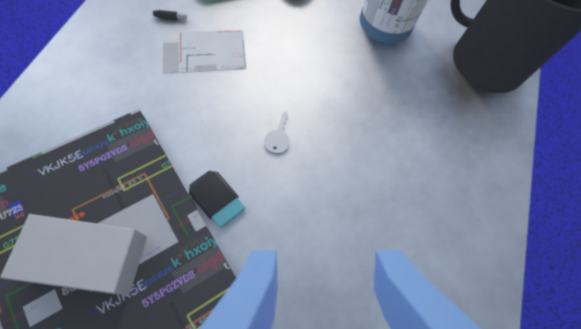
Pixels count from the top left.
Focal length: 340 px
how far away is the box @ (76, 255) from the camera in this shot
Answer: 239 millimetres
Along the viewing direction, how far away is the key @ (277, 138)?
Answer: 327 millimetres
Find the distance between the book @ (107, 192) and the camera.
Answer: 287 millimetres
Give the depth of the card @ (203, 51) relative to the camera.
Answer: 368 millimetres
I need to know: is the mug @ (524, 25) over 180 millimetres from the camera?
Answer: yes
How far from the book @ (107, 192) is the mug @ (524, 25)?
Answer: 391 millimetres
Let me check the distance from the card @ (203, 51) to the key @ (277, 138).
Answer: 132 millimetres
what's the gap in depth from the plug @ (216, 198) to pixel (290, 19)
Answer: 101 millimetres
